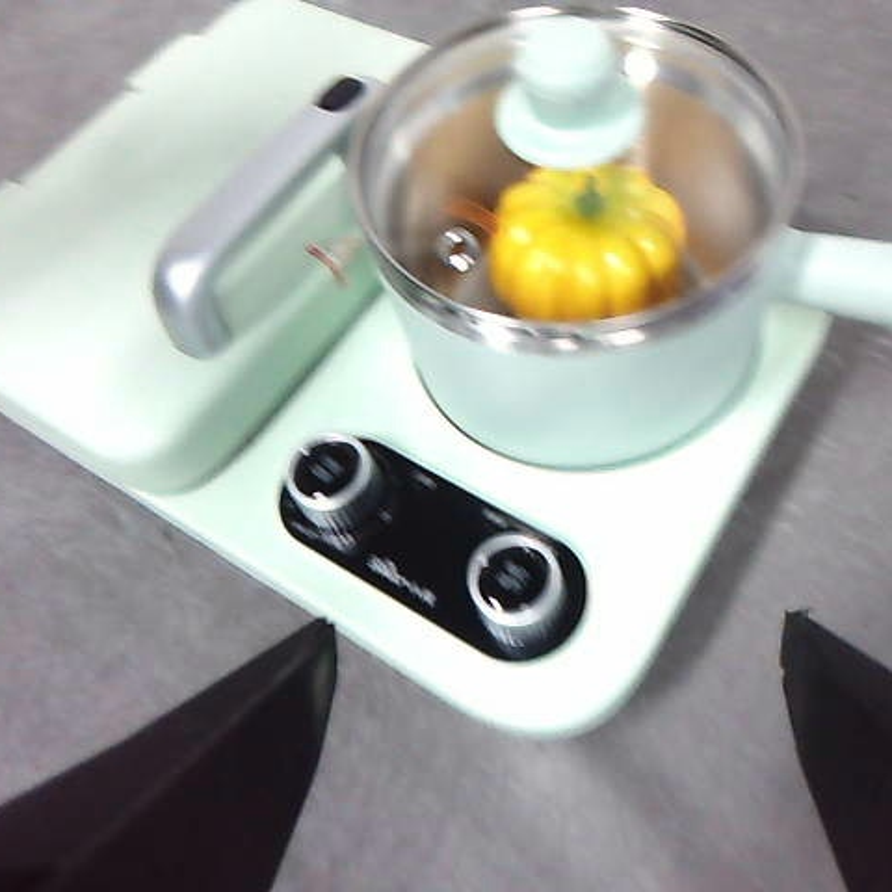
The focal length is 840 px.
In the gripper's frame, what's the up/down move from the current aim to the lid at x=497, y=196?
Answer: 0.041m up
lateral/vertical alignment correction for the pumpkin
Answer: 0.012m to the right and 0.027m up
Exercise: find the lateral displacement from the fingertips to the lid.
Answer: 0.025m to the left
